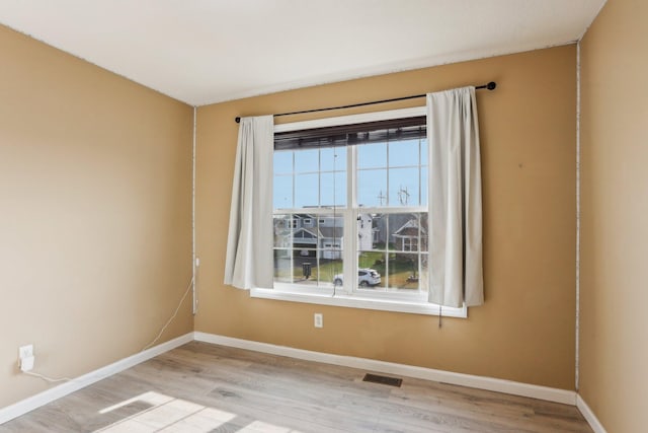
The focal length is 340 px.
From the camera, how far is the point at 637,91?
5.38ft

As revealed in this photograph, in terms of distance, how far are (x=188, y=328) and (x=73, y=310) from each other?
1238 millimetres

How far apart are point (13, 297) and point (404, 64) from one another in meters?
3.25

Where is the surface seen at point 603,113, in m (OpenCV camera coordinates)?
(1.64, -0.61, 2.00)

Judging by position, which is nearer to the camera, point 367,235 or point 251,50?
point 251,50

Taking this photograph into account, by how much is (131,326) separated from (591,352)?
353 cm

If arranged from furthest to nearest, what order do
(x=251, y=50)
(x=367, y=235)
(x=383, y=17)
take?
(x=367, y=235) > (x=251, y=50) > (x=383, y=17)

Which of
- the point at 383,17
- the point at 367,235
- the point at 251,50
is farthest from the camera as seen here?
the point at 367,235

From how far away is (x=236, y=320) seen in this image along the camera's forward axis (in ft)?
11.4

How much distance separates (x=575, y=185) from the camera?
236 cm

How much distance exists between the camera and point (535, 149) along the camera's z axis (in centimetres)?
245

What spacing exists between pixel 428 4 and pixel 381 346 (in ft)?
8.22

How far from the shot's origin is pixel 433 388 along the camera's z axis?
2590 mm

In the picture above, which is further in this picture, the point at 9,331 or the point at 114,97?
the point at 114,97

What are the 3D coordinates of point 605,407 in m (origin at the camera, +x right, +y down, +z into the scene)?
(1.62, 1.10, 1.96)

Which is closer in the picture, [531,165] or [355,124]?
[531,165]

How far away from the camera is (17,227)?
224 cm

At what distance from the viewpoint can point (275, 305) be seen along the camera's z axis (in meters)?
3.29

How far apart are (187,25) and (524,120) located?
7.96 feet

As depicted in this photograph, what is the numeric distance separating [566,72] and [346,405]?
2.78 m

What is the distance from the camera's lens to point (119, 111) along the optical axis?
9.59ft

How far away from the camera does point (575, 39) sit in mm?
2332

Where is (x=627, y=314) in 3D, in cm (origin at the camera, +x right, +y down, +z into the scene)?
(153, 50, 172)
